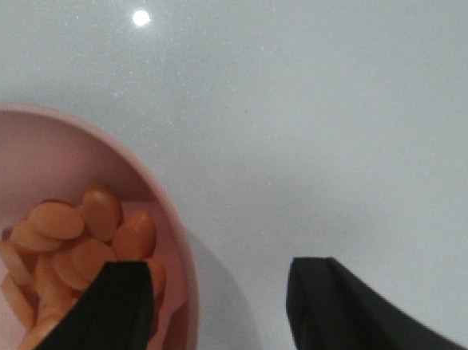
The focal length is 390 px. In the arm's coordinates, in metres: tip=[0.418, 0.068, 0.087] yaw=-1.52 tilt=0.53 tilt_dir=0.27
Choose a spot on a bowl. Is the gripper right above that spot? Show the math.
Bowl: at (25, 155)
Spot straight below the gripper: (237, 273)
Gap right in the image ≈ -0.080 m
Gap up in the image ≈ 0.050 m
Image right, in the arm's axes = (cos(yaw), sin(yaw)) = (cos(-1.52), sin(-1.52)) = (0.051, -0.999)
Image up, in the arm's axes = (-sin(yaw), cos(yaw)) = (0.999, 0.051)
Move = gap right × image right + gap up × image up = -0.080 × (0.051, -0.999) + 0.050 × (0.999, 0.051) = (0.046, 0.082) m
Target = tip + move = (0.418, 0.068) + (0.046, 0.082) = (0.464, 0.150) m
Length of the move = √(0.046² + 0.082²) = 0.094 m
Lined up (within 0.02 m)? 0.094 ≥ 0.02, so no
